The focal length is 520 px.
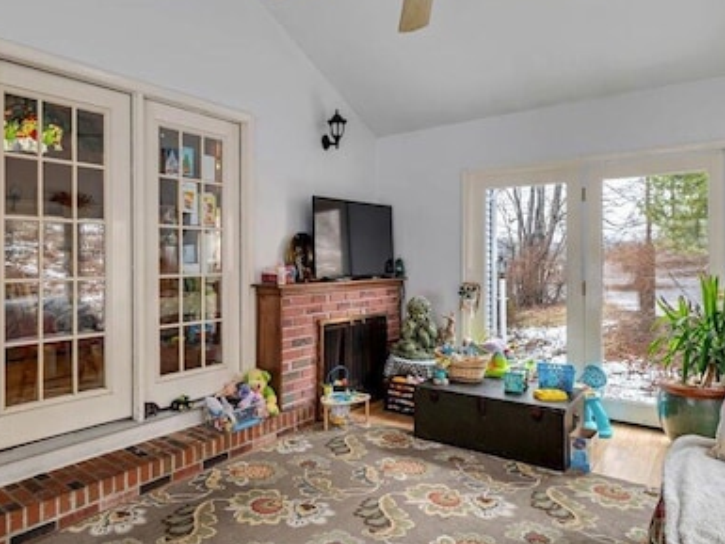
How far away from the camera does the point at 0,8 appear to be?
2174mm

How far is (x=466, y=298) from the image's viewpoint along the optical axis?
4.44 metres

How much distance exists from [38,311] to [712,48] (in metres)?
4.20

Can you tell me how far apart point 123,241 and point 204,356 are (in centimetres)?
95

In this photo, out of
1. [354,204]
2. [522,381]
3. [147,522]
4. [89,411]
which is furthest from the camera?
[354,204]

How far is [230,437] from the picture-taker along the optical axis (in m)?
3.03

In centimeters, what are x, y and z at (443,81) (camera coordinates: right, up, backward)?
(61, 149, -408)

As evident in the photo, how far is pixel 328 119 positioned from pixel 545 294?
2.24 metres

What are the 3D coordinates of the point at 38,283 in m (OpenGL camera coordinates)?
(-1.64, -0.06, -2.43)

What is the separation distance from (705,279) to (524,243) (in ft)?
3.88

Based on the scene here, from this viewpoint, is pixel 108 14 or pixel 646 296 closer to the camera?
pixel 108 14

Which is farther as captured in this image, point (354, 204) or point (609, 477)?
point (354, 204)

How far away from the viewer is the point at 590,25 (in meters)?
3.36

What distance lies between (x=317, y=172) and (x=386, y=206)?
90cm

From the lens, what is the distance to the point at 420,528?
2328 mm

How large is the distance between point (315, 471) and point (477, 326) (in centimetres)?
213

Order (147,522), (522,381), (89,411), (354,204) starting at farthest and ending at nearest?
1. (354,204)
2. (522,381)
3. (89,411)
4. (147,522)

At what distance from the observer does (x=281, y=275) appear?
3.50 metres

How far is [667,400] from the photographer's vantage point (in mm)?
3468

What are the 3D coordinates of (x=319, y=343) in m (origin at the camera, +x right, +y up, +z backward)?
(-0.34, -0.52, -3.79)

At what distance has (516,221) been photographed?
4.37 m

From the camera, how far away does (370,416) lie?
13.0ft
